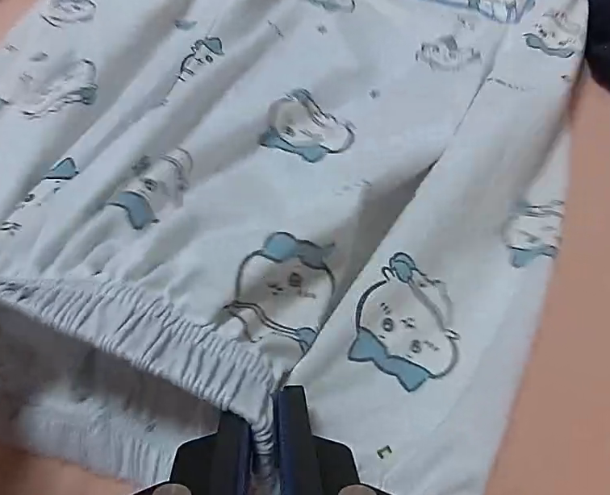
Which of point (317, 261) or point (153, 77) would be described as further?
point (153, 77)

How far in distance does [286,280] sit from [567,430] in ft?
0.358

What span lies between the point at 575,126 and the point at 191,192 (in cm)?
19.2

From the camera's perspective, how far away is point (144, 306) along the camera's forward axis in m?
0.133

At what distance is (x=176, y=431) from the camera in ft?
0.445

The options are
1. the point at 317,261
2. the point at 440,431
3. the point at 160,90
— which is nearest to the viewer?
the point at 440,431

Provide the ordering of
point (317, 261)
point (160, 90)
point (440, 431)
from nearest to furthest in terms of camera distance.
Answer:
point (440, 431), point (317, 261), point (160, 90)

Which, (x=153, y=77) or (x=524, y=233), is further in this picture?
(x=153, y=77)

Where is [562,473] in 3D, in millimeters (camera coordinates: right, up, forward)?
(88, -72, 137)

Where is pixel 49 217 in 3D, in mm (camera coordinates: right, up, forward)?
(-95, 13, 168)

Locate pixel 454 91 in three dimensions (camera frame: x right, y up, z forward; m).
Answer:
(0.069, 0.072, 0.213)

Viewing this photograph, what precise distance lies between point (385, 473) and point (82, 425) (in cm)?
9.4

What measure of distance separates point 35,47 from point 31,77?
0.107 feet

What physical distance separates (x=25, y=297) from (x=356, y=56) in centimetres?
18.2

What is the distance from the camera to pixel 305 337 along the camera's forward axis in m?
0.145

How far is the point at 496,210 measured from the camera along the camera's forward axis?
0.175 metres

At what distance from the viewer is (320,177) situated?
0.179 m

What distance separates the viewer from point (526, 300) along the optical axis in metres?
0.160

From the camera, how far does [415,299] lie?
5.96 inches

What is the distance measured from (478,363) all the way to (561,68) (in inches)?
6.37

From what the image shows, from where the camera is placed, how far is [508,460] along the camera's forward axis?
13.8 cm

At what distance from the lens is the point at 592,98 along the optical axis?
0.783 feet
